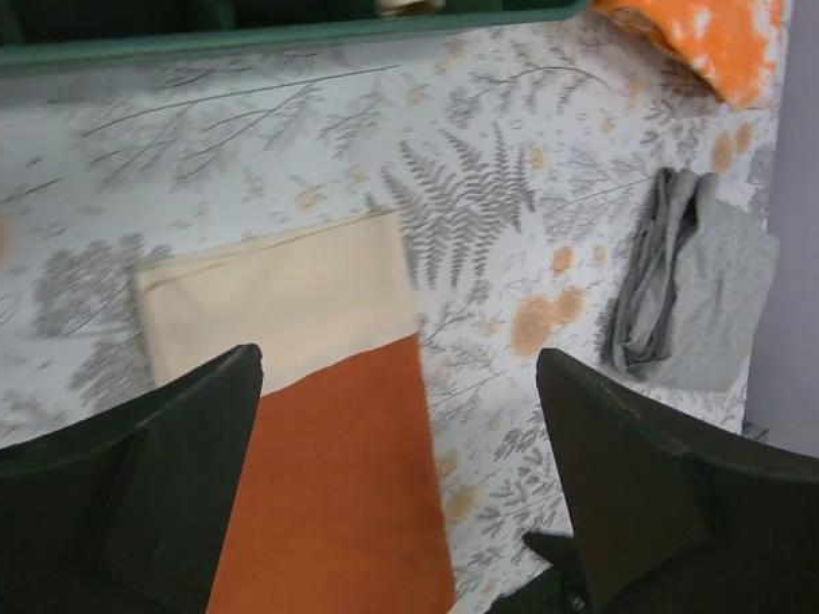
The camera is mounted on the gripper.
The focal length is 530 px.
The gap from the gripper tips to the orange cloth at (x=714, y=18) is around 37.6 centimetres.
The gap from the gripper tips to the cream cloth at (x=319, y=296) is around 15.0 centimetres.
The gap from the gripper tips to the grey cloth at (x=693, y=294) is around 39.3 centimetres.
